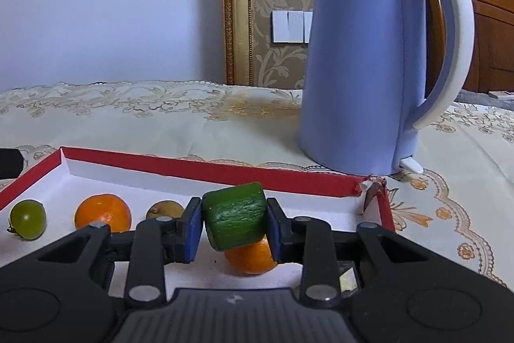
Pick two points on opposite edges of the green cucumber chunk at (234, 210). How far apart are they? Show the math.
Real size ≈ 2.8 cm
Opposite edges: (229, 187), (242, 245)
Size in the image = √((242 - 229)² + (245 - 187)²) = 59 px
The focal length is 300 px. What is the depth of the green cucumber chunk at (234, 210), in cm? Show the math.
Distance from the camera = focal length × real size / size in the image = 300 × 2.8 / 59 = 14.2 cm
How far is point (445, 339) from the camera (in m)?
0.035
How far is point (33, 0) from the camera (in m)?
0.809
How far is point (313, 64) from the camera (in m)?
0.317
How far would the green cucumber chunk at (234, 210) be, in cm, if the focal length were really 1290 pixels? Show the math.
Distance from the camera = focal length × real size / size in the image = 1290 × 2.8 / 59 = 61.2 cm
